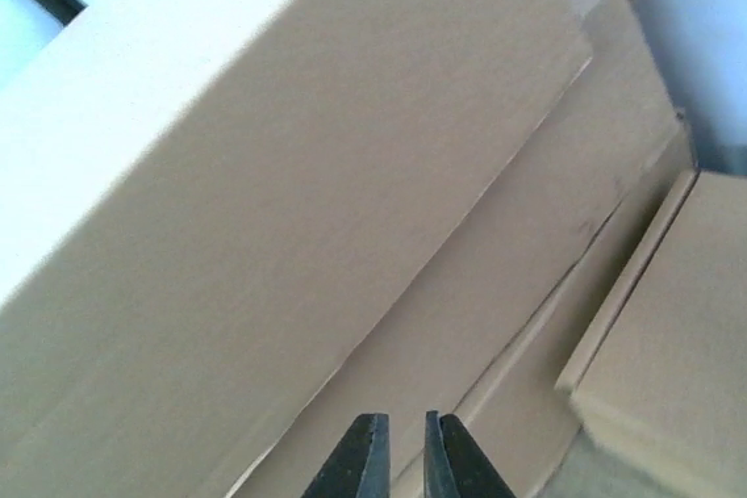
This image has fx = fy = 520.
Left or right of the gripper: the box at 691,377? right
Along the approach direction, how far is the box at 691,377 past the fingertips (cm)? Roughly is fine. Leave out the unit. 5
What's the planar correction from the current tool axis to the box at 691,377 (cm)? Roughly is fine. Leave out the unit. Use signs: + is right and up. (8, -2)
